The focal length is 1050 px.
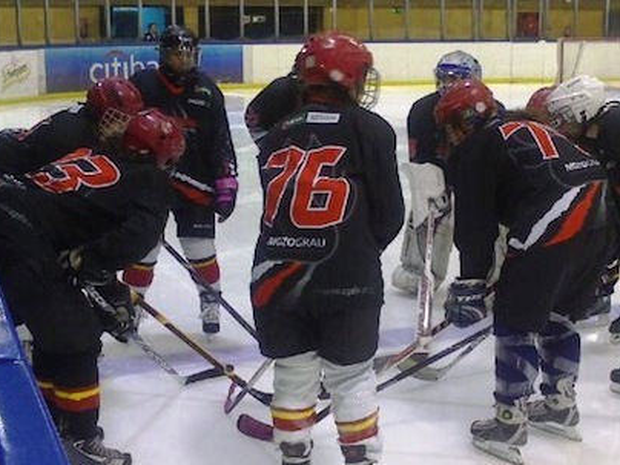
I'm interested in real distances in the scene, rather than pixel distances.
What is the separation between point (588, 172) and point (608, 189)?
0.17 metres

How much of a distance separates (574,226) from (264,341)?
752mm

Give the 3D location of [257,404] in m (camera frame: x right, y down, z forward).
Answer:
(-0.14, 0.45, 2.74)

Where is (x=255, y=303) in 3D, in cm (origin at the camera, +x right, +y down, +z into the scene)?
(-10, 14, 203)

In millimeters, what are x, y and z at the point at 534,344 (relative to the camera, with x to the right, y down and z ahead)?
(519, 259, 2397)

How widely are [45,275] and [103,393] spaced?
32.6 inches

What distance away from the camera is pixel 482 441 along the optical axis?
243cm

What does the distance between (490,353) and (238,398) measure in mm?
920

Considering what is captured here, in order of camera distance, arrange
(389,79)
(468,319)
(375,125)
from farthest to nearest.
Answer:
(389,79) > (468,319) > (375,125)

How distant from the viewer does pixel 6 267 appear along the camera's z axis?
2.08 meters

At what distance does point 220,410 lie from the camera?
2696mm

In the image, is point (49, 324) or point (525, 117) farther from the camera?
point (525, 117)

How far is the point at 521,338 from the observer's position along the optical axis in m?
2.36

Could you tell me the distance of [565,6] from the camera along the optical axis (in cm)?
1547

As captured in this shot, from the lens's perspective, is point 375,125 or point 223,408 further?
point 223,408

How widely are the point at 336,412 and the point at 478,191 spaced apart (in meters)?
0.59

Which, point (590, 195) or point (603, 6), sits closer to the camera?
point (590, 195)

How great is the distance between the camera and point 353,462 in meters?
2.09

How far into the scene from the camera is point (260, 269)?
203 centimetres

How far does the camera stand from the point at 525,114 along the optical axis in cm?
261

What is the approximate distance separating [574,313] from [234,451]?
33.6 inches

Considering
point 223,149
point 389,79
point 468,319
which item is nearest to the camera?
point 468,319

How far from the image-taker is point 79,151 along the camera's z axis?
7.83 ft
